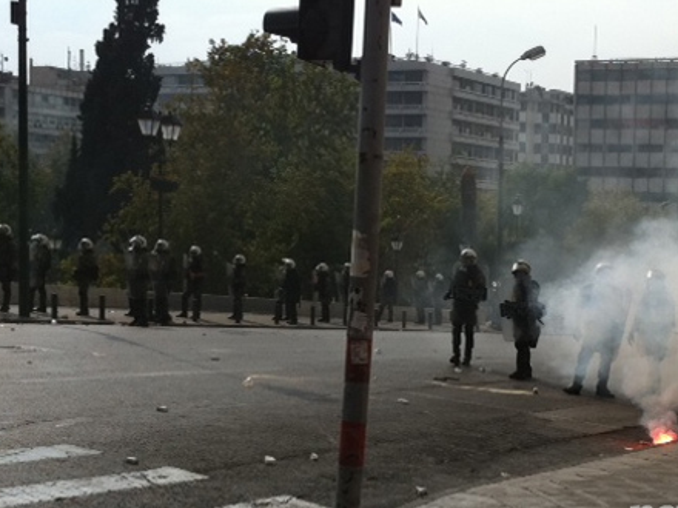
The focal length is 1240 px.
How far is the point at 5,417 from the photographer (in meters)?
11.2

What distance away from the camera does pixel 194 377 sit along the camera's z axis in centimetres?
1539

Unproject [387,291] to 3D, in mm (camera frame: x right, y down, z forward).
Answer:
(1830, 1423, 46821)

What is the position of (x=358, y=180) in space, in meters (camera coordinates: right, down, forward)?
(0.10, -0.37, 6.28)

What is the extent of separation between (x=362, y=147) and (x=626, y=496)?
168 inches

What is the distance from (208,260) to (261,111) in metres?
11.2

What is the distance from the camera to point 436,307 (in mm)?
53339

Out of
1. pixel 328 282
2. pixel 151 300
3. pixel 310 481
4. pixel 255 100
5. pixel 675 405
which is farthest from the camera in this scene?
pixel 255 100

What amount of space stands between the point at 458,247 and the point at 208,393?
58.8m

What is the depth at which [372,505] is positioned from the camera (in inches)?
361

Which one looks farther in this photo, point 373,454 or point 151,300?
point 151,300

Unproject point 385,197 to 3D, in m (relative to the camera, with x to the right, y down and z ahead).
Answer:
(2.43, -2.90, 64.13)

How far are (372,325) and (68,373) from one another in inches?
363

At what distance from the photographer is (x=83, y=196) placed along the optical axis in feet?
252

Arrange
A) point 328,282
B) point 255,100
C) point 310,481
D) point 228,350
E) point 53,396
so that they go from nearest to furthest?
1. point 310,481
2. point 53,396
3. point 228,350
4. point 328,282
5. point 255,100

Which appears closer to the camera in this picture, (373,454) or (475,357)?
(373,454)

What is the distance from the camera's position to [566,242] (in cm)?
7917

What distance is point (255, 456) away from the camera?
408 inches

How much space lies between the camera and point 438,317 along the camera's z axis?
53027 millimetres

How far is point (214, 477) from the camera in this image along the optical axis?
941 centimetres

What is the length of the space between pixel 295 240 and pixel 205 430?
154 ft

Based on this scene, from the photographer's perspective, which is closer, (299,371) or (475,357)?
(299,371)

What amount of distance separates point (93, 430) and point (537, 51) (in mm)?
39235
